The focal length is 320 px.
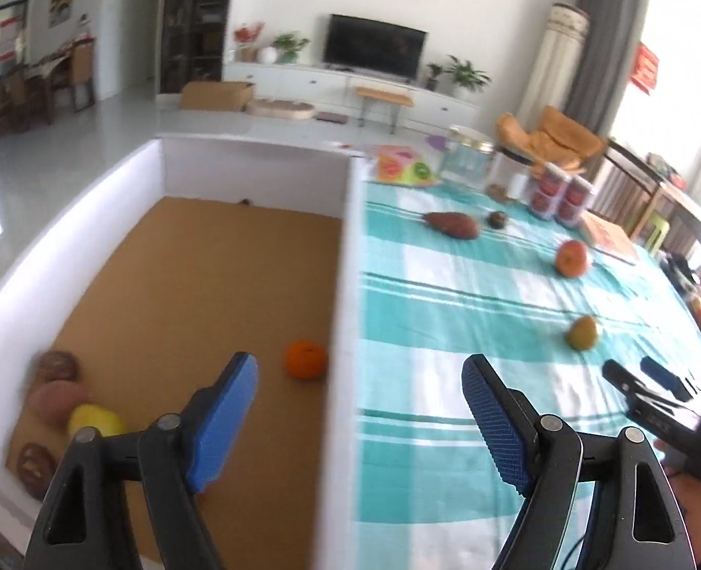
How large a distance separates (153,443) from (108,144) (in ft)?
8.674

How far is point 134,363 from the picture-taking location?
0.780 feet

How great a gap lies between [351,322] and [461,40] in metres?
3.070

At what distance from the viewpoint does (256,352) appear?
0.277 meters

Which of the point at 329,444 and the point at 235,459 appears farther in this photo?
the point at 235,459

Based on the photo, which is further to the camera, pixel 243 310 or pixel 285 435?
pixel 243 310

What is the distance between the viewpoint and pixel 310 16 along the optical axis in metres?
2.075

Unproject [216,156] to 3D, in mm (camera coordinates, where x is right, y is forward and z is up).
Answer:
(-186, 389, 175)

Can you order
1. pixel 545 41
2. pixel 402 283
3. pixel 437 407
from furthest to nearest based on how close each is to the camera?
pixel 545 41 → pixel 402 283 → pixel 437 407

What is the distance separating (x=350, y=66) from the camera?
93.40 inches

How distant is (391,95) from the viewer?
2.298 meters

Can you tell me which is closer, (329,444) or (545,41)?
(329,444)

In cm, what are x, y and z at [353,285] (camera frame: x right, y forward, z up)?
(0.2, 22.4, 0.0)

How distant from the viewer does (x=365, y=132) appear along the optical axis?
2.332 meters

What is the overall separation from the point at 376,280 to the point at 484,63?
296.6 cm

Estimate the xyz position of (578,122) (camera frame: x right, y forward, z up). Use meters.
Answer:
(1.941, 1.931, 1.363)

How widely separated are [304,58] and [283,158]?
2.747 metres

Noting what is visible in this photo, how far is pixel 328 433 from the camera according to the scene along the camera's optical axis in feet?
0.484

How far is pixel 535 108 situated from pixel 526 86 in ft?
1.143

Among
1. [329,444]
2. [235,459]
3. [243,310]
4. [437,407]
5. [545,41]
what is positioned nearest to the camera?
[329,444]

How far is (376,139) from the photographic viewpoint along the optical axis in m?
2.260

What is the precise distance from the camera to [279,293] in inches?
13.09

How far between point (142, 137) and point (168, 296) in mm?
2330
